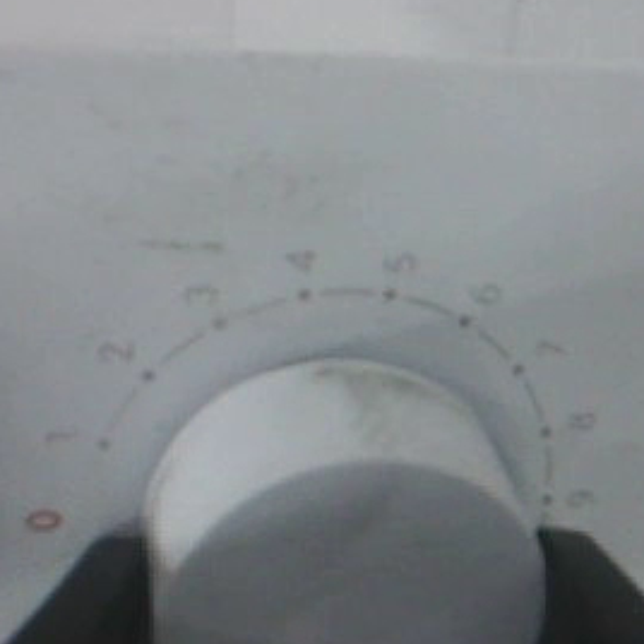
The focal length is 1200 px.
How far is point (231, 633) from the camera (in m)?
0.106
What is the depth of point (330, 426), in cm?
10.6
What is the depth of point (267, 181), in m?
0.108
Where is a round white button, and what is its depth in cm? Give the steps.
Location: (349, 558)
Edges: (155, 582), (536, 547)
Span in pixels = √((536 - 155)² + (582 - 547)²) = 383 px
Real span ≈ 3.4 cm
Distance from the camera = focal length × real span / span in pixels = 1200 × 3.4 / 383 = 10.7 cm
